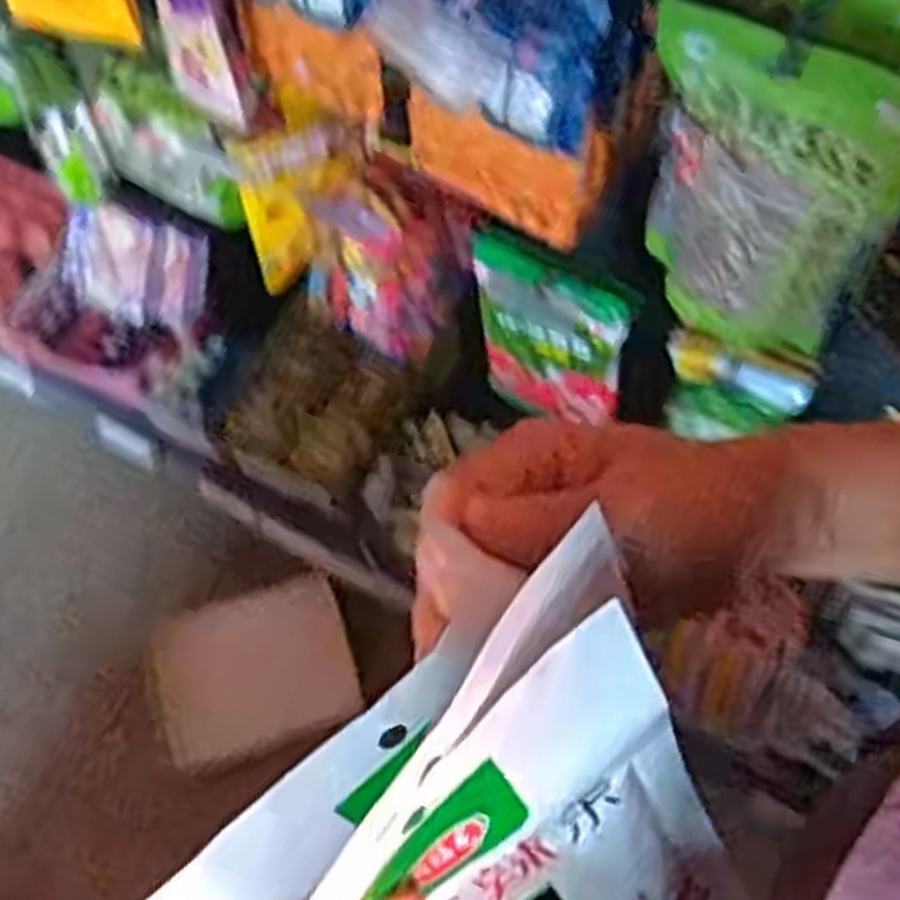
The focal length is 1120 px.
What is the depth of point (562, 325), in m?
1.000
